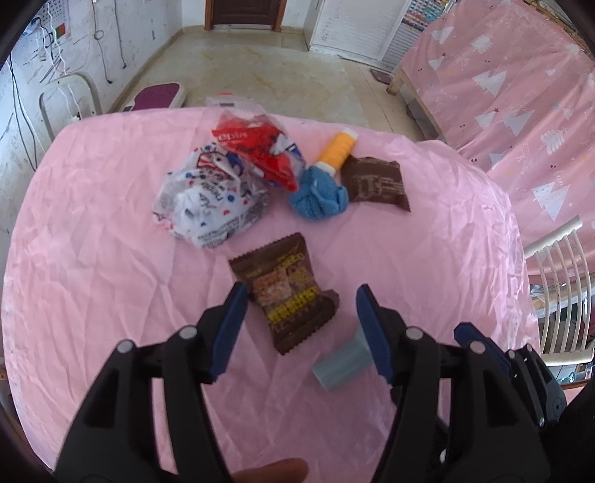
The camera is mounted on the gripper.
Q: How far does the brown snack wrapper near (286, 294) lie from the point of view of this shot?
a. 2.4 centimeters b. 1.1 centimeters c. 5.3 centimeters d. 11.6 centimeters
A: d
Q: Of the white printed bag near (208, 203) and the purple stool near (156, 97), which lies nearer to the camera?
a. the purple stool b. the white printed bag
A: b
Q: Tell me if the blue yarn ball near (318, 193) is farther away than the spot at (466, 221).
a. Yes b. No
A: b
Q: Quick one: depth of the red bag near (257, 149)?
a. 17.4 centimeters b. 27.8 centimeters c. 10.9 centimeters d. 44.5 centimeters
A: c
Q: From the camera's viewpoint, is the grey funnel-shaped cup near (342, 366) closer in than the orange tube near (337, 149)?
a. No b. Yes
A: b
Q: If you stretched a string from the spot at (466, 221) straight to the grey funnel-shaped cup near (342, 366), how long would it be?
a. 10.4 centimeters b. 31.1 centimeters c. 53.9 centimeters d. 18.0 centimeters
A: d
